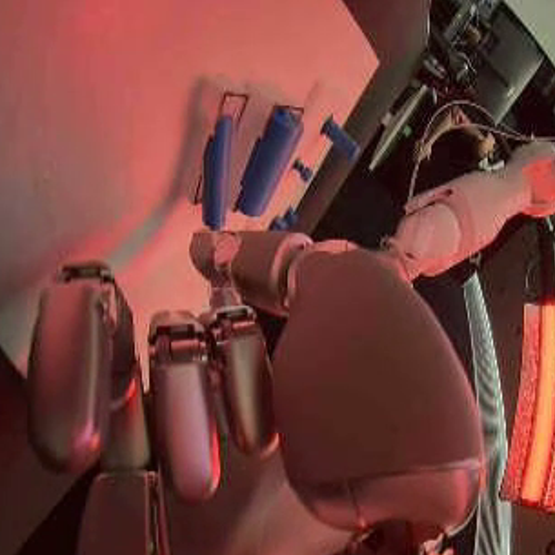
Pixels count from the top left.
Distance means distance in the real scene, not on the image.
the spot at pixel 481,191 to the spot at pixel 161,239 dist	49.8 centimetres
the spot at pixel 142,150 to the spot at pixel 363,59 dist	24.2 centimetres
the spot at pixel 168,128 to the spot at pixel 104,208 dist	4.1 centimetres
